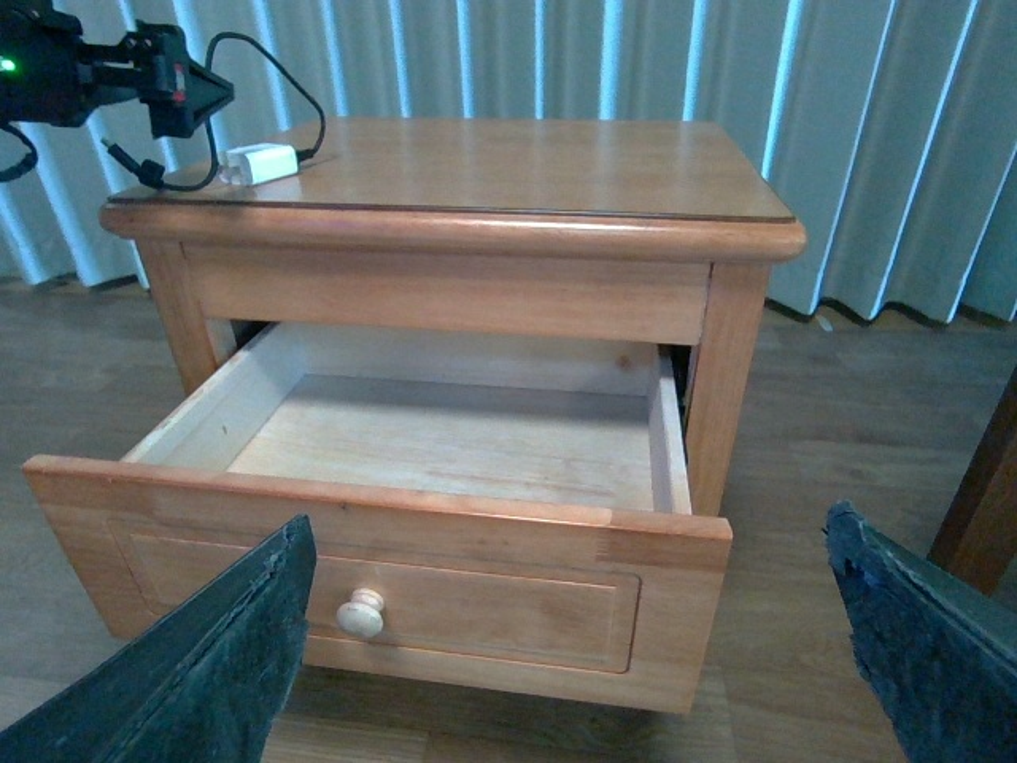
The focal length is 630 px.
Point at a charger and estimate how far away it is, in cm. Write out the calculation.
Position in the image: (262, 162)
Opposite edges: (222, 171), (297, 157)
Span in pixels = √((297 − 222)² + (171 − 157)²) = 76 px
Real span ≈ 5.7 cm
Depth = focal length × real span / span in pixels = 630 × 5.7 / 76 = 47.2 cm
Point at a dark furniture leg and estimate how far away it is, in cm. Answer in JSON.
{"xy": [987, 477], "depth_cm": 56.4}
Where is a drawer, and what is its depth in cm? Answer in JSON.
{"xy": [477, 596], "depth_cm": 33.1}
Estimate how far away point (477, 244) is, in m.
0.412
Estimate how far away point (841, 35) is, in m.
1.078
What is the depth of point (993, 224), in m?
1.234
